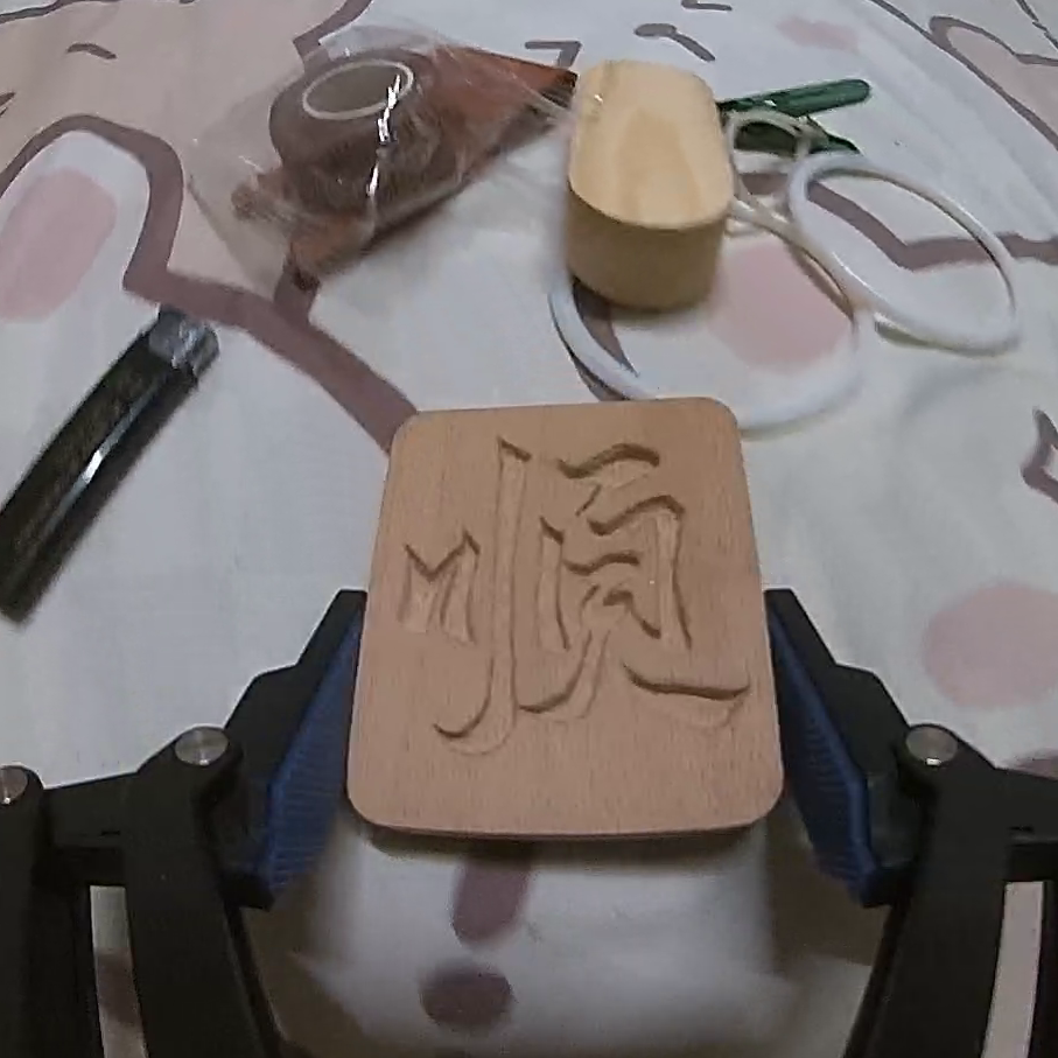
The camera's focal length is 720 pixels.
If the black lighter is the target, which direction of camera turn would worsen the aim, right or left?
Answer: right
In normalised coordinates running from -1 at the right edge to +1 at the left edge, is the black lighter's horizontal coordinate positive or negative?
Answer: positive
